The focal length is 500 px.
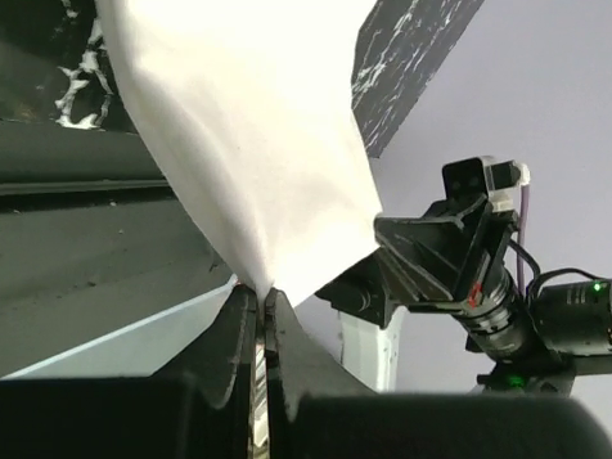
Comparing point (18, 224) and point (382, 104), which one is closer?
point (18, 224)

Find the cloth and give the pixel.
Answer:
(241, 104)

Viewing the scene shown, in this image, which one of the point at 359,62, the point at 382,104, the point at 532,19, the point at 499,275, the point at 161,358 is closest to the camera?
the point at 499,275

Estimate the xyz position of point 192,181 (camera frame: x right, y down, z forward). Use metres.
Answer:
(-0.035, -0.014, 0.151)

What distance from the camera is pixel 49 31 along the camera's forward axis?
173 millimetres

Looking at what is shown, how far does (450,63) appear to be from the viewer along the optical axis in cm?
75.9

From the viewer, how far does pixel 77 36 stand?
0.18 meters

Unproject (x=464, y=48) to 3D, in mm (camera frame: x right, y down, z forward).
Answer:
(230, -264, 750)

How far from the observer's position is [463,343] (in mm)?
774

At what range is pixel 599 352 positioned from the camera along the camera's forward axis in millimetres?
402

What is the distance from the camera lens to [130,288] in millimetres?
342

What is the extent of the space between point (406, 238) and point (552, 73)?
489mm

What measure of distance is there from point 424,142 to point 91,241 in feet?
2.01

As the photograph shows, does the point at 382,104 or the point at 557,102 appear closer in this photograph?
the point at 382,104

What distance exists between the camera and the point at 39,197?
217 millimetres

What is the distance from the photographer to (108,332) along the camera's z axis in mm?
353

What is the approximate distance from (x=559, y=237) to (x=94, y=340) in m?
0.65

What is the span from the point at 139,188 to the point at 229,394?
9.27 inches
